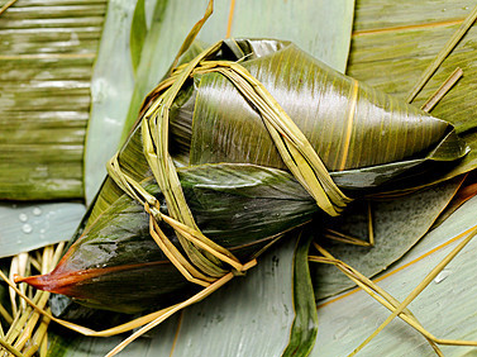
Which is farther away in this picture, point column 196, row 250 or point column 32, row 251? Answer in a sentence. Point column 32, row 251 is more distant.
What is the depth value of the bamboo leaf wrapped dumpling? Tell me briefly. Roughly 20.9 centimetres.
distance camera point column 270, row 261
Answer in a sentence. It's roughly 23.3 centimetres from the lens.
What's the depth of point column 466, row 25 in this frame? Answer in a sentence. Its depth is about 22.7 centimetres.
